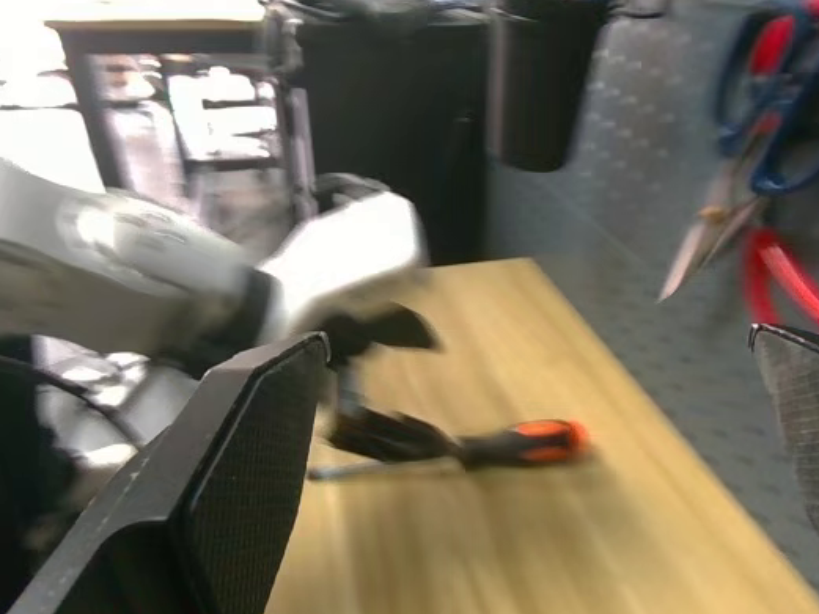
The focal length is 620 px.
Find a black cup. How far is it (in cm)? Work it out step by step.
Pixel: (544, 32)
Edges: (490, 67), (585, 77)
Size in the image = √((585 − 490)² + (77 − 67)²) = 96 px
True size ≈ 6.3 cm
Depth = focal length × true size / size in the image = 620 × 6.3 / 96 = 40.7 cm
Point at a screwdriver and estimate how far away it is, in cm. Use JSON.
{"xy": [547, 440], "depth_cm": 39.6}
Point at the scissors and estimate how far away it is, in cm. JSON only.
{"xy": [813, 95], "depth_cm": 27.8}
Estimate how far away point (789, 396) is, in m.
0.095
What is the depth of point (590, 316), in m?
0.547
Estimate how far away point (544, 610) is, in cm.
31.8
